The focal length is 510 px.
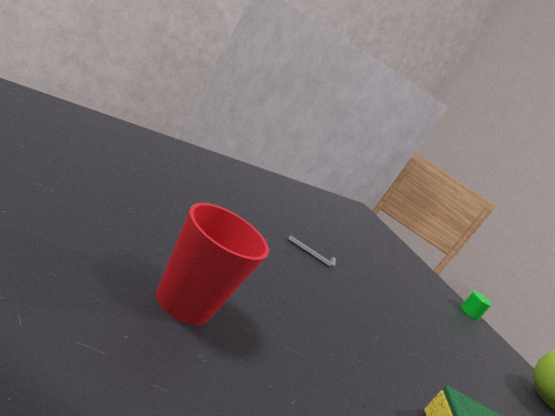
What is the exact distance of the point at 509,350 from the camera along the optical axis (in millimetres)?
776

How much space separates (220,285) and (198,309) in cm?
3.0

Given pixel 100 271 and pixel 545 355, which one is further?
pixel 545 355

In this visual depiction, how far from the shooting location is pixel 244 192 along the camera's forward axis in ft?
2.343

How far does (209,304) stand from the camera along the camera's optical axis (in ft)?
1.269

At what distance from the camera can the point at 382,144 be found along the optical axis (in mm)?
1596

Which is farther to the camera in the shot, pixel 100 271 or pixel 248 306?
pixel 248 306

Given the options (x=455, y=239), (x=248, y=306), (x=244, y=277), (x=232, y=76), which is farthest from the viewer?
(x=455, y=239)

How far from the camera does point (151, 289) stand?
1.330ft

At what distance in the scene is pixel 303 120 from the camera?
1564 millimetres

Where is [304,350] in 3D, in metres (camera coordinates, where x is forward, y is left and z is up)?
(0.456, -0.024, -0.126)

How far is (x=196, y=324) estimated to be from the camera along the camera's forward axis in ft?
1.308

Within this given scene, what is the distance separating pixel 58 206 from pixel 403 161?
1410mm

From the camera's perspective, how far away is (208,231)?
41.9 cm

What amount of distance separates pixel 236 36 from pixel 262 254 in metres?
1.679

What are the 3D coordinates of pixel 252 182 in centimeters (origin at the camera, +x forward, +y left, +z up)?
(76.9, 3.8, 3.9)

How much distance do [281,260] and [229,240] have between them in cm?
17.6
